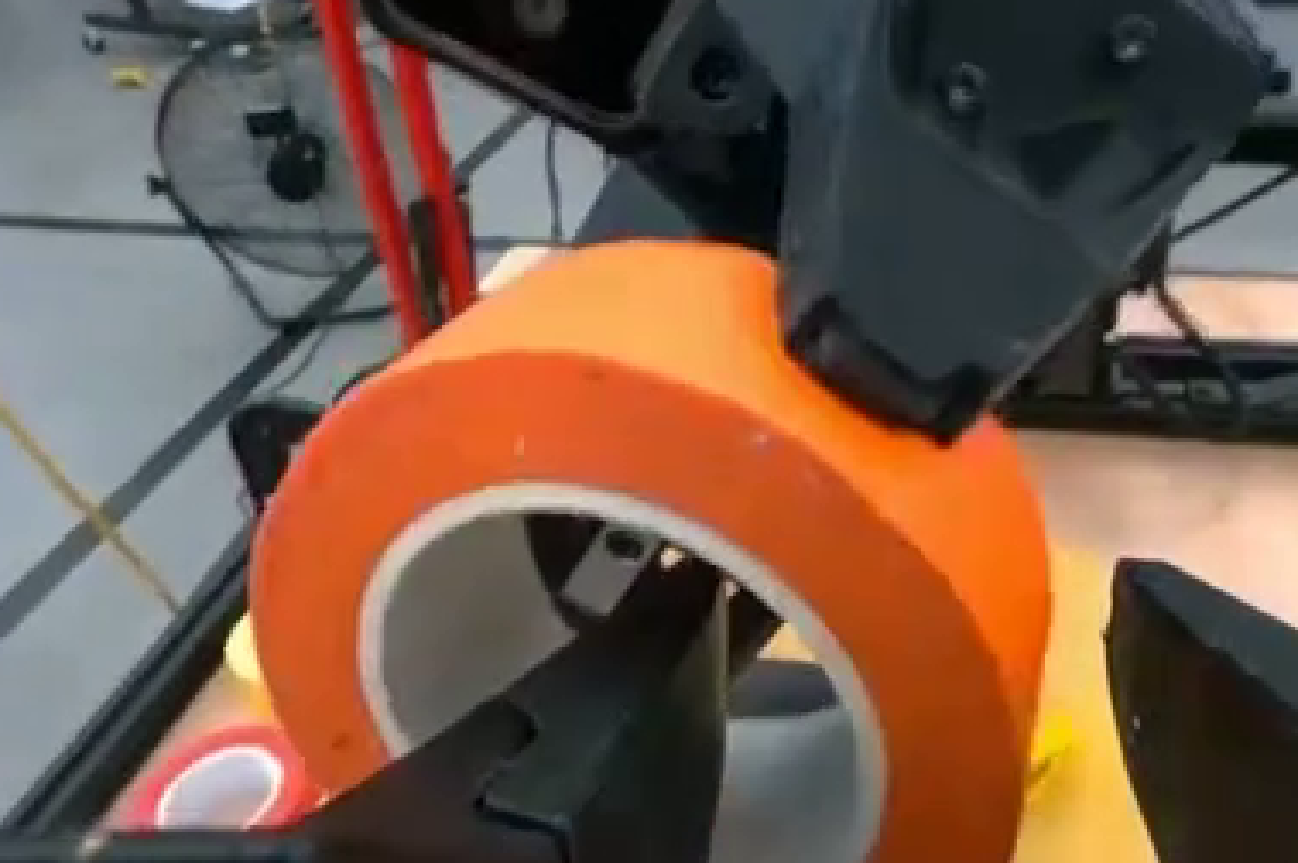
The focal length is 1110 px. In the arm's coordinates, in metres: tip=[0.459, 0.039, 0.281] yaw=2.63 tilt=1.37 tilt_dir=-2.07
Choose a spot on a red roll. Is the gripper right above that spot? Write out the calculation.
Red roll: pixel (217, 792)
Going straight down, the gripper lands at: (909, 592)
Error right in the image ≈ -0.238 m
Error up in the image ≈ 0.184 m, ignoring height (the point only appears below the landing spot because of the viewpoint)
Image right, in the arm's axes = (cos(yaw), sin(yaw)) = (cos(2.63), sin(2.63)) = (-0.872, 0.490)
Image up, in the arm's axes = (-sin(yaw), cos(yaw)) = (-0.490, -0.872)
Move = error right * image right + error up * image up = -0.238 * (-0.872, 0.490) + 0.184 * (-0.490, -0.872) = (0.117, -0.277) m
Target = tip + move = (0.459, 0.039) + (0.117, -0.277) = (0.576, -0.238) m
Length of the move = sqrt(0.117^2 + (-0.277)^2) = 0.301 m
Lined up (within 0.02 m)? 0.301 >= 0.02, so no
